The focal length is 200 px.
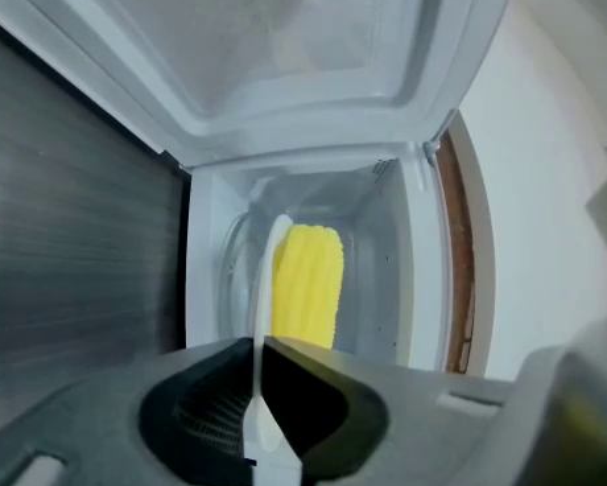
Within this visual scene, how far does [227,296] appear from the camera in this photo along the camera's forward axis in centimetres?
18.8

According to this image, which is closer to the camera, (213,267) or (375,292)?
(213,267)

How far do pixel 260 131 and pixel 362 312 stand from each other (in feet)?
1.119

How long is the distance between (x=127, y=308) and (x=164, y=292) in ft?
0.145

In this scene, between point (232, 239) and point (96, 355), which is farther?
point (232, 239)

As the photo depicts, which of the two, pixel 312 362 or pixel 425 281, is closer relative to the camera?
pixel 312 362

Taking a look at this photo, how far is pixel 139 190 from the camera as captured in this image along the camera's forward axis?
0.129 metres

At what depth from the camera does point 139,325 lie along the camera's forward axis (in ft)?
0.401

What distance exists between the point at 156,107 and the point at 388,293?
0.330 m

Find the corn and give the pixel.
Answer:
(306, 287)

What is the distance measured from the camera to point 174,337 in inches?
6.44

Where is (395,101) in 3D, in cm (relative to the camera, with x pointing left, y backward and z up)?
(-6.7, -11.9, 9.5)

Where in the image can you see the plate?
(267, 287)

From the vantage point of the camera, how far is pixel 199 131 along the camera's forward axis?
0.133 m

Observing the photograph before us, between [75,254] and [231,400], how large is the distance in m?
0.129

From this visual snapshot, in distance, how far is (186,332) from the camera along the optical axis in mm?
163

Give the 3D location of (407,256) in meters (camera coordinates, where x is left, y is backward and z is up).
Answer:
(-0.089, -0.168, -0.012)

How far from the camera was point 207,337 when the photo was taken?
164 millimetres

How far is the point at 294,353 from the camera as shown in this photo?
3.34 inches
